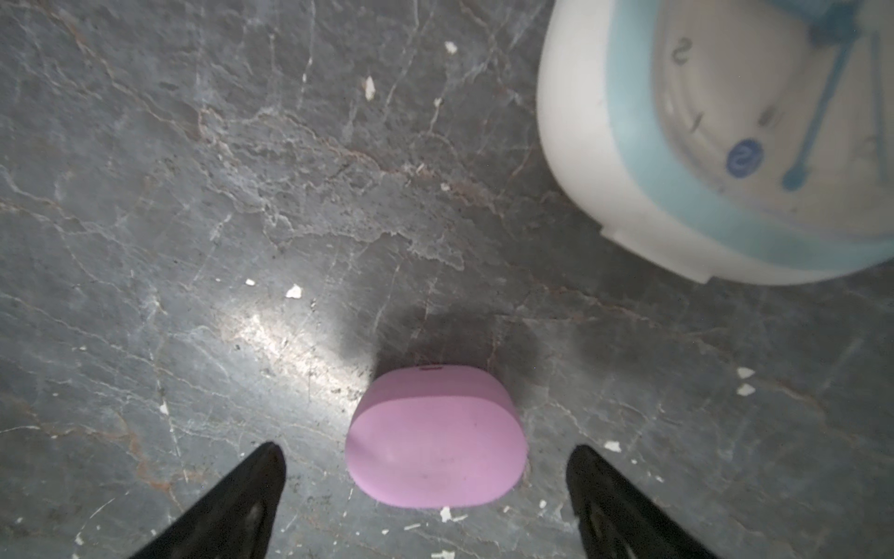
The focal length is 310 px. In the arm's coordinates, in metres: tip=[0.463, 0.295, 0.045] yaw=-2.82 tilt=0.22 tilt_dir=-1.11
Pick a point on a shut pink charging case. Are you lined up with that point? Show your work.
Shut pink charging case: at (436, 436)
Where the gripper would land: (425, 451)
Error right in the image ≈ 0.003 m
Error up in the image ≈ 0.004 m
Image right, in the arm's axes = (cos(yaw), sin(yaw)) = (cos(-2.82), sin(-2.82)) = (-0.949, -0.316)
Image up, in the arm's axes = (-sin(yaw), cos(yaw)) = (0.316, -0.949)
Move = error right * image right + error up * image up = 0.003 * (-0.949, -0.316) + 0.004 * (0.316, -0.949) = (-0.002, -0.005) m
Goal = tip + move = (0.463, 0.295) + (-0.002, -0.005) = (0.461, 0.290) m
Distance to move = sqrt((-0.002)^2 + (-0.005)^2) = 0.005 m
Lined up (within 0.02 m)? 0.005 < 0.02, so yes
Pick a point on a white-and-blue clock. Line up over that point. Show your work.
White-and-blue clock: at (725, 145)
Where the gripper would land: (425, 451)
Error right in the image ≈ 0.068 m
Error up in the image ≈ 0.082 m
Image right, in the arm's axes = (cos(yaw), sin(yaw)) = (cos(-2.82), sin(-2.82)) = (-0.949, -0.316)
Image up, in the arm's axes = (-sin(yaw), cos(yaw)) = (0.316, -0.949)
Move = error right * image right + error up * image up = 0.068 * (-0.949, -0.316) + 0.082 * (0.316, -0.949) = (-0.039, -0.099) m
Goal = tip + move = (0.463, 0.295) + (-0.039, -0.099) = (0.424, 0.196) m
Distance to move = sqrt((-0.039)^2 + (-0.099)^2) = 0.106 m
Lined up to begin with (within 0.02 m)? 0.106 >= 0.02, so no
